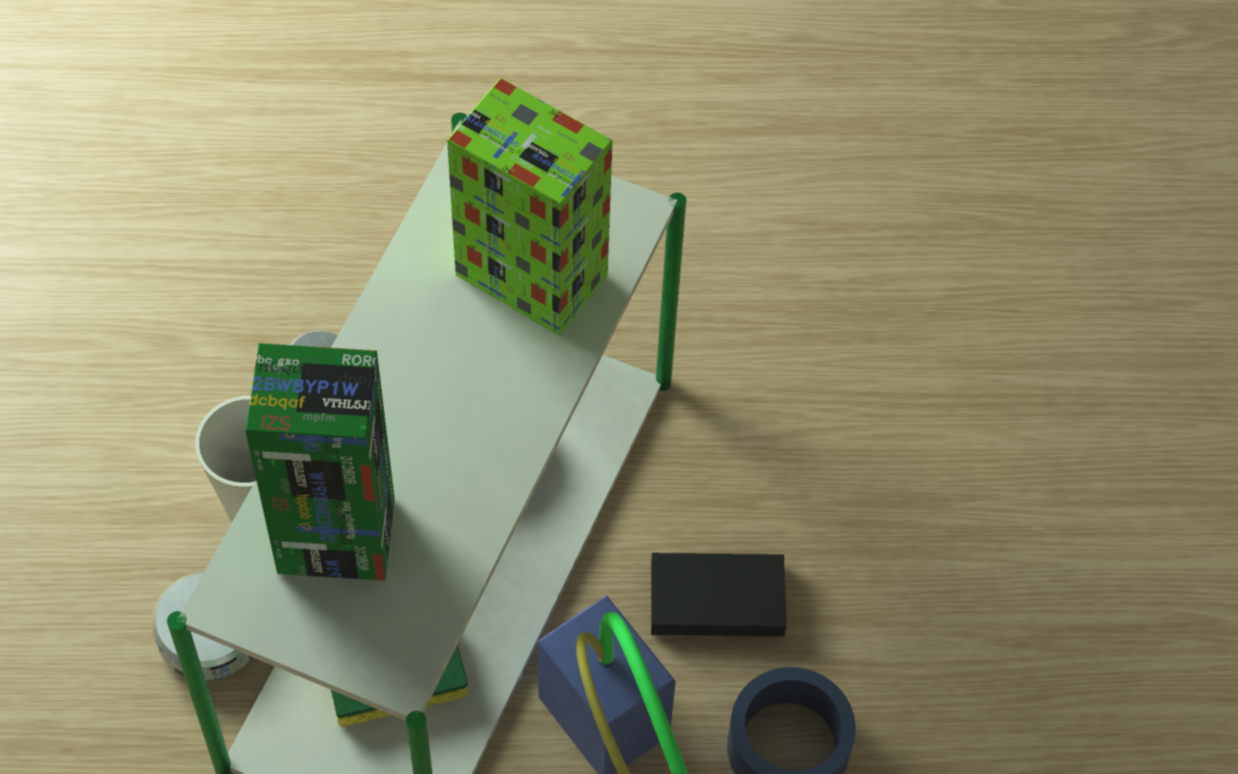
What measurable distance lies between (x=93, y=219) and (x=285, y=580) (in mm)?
608

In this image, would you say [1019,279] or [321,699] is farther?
[1019,279]

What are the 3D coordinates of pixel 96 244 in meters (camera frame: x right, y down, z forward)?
(-0.463, -0.126, 2.237)

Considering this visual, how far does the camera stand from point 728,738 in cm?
199.8

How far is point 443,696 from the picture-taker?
2.01 metres

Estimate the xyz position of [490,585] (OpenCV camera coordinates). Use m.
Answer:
(-0.105, 0.163, 2.072)

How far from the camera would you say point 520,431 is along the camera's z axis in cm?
183.0

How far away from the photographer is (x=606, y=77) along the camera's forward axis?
234.0 cm

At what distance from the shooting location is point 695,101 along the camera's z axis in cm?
232.9

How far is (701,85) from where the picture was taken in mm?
2338

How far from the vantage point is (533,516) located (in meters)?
2.10

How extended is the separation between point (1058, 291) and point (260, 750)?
805mm

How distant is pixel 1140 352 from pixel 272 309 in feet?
2.50

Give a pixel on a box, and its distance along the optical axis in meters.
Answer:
(718, 594), 2.062 meters

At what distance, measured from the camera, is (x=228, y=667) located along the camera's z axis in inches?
79.54

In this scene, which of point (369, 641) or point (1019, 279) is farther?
point (1019, 279)

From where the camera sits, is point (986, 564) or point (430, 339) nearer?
point (430, 339)

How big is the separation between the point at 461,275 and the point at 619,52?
53.3 centimetres
